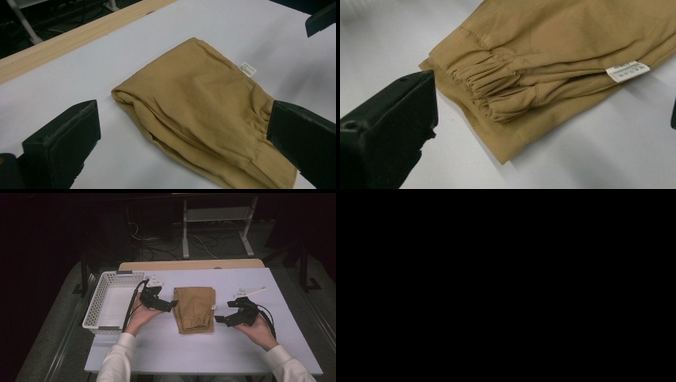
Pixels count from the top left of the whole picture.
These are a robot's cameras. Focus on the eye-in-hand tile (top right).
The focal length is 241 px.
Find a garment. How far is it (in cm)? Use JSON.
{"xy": [572, 27], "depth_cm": 20.1}
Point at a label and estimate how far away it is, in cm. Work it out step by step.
Position in the image: (625, 71)
Endpoints: (609, 76), (648, 66)
Size in pixels = √((648 − 609)² + (76 − 66)²) = 40 px
Real size ≈ 2.8 cm
Depth = focal length × real size ÷ size in pixels = 241 × 2.8 ÷ 40 = 16.9 cm
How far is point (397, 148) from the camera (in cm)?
6.5
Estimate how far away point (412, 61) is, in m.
0.248
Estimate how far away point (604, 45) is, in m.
0.188
